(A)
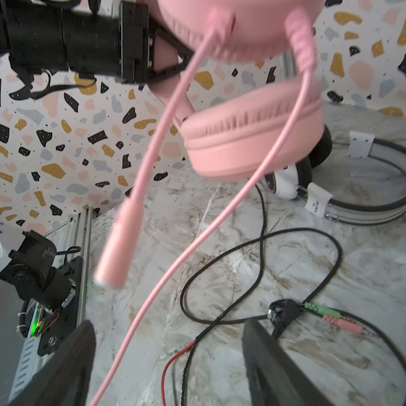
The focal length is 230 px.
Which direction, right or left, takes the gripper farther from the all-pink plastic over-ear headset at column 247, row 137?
Left
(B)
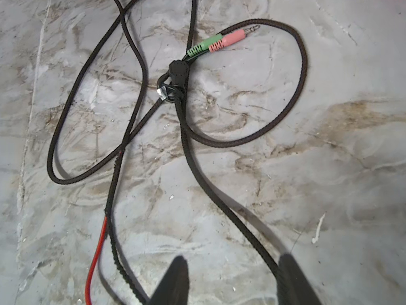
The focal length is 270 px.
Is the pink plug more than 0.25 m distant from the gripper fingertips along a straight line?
No
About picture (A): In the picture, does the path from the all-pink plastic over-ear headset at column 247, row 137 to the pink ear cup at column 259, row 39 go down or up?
Up
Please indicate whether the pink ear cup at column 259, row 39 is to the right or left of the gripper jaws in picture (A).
Right
